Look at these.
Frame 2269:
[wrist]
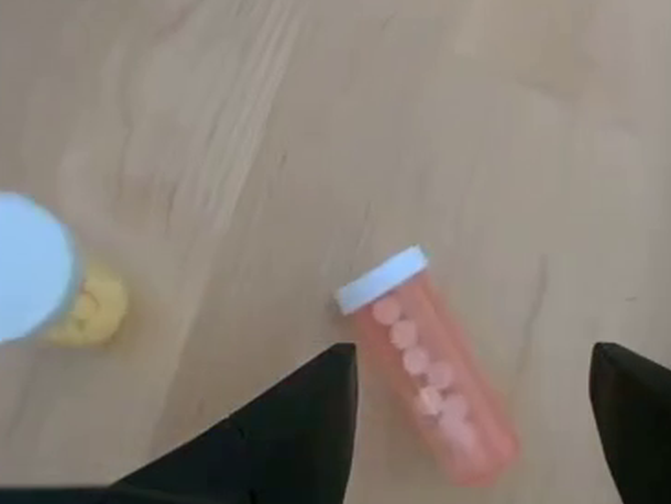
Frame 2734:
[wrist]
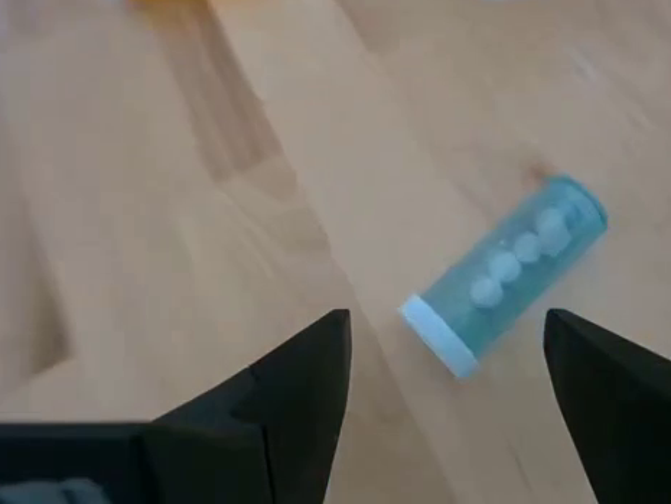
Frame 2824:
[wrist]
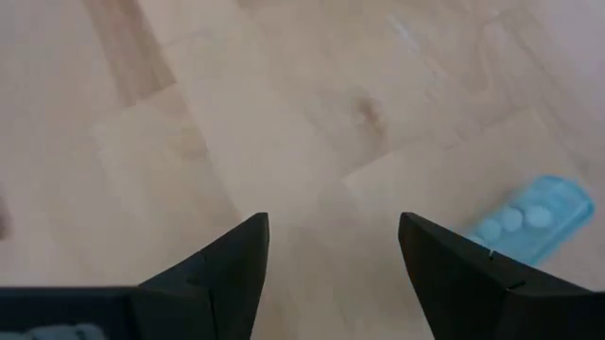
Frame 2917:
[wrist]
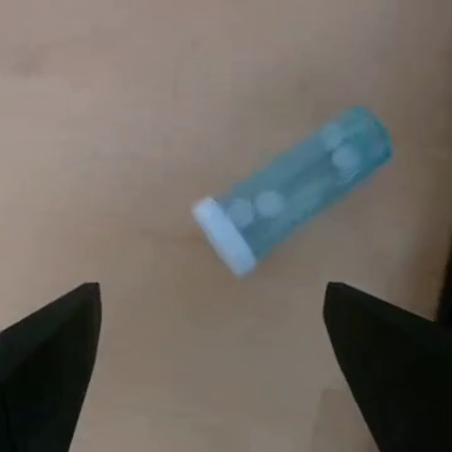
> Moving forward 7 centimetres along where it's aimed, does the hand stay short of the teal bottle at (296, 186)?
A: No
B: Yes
A
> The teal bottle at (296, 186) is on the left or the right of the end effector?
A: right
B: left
A
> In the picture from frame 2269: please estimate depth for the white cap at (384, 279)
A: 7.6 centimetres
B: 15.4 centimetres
B
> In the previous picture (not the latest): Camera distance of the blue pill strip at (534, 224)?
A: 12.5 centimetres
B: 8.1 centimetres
A
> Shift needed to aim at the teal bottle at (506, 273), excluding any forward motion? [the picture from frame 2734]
1.8 centimetres right, 0.4 centimetres up
